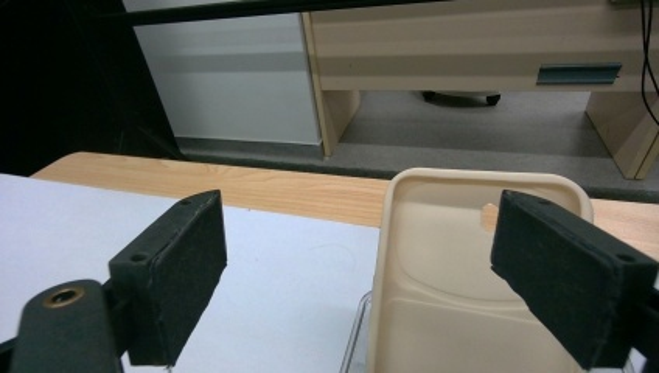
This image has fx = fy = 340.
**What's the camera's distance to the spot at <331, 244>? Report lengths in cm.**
About 28.4 centimetres

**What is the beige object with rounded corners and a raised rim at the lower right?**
A shallow plastic tray or lid

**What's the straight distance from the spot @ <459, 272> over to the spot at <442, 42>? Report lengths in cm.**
About 116.5 centimetres

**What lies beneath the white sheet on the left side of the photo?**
A wooden tabletop lies beneath the white sheet.

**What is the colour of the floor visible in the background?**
The floor in the background is grey.

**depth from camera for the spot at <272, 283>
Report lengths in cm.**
About 25.9 centimetres

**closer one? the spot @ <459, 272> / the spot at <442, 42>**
The spot @ <459, 272>

